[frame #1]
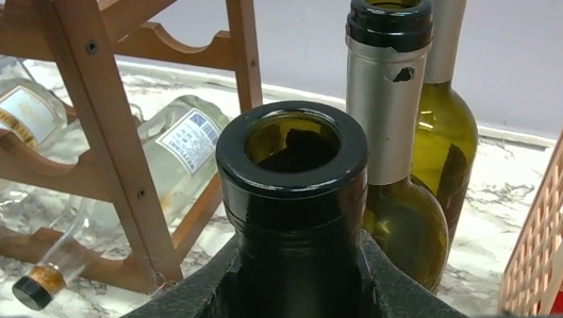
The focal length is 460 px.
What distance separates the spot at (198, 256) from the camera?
17.5 in
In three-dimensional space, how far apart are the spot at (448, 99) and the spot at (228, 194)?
7.6 in
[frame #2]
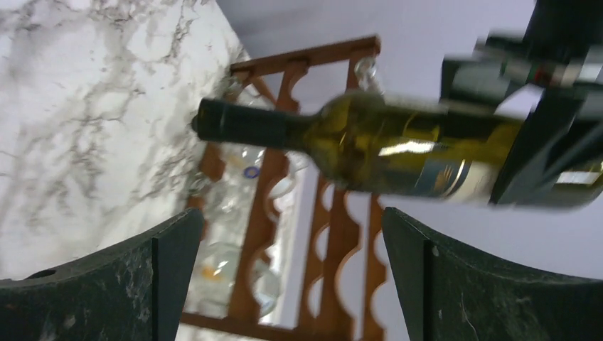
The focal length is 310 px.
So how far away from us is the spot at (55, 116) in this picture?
11.7 in
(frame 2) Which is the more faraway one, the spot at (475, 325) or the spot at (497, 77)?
the spot at (497, 77)
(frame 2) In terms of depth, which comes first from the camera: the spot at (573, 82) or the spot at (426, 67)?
the spot at (573, 82)
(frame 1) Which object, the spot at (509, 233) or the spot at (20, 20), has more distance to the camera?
the spot at (509, 233)
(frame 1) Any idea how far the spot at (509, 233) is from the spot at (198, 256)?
12.1 in
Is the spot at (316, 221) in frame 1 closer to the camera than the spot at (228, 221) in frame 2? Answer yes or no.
yes
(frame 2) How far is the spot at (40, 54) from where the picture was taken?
11.4 in
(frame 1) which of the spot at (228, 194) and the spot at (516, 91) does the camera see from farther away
the spot at (516, 91)
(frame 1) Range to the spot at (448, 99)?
9.7 in
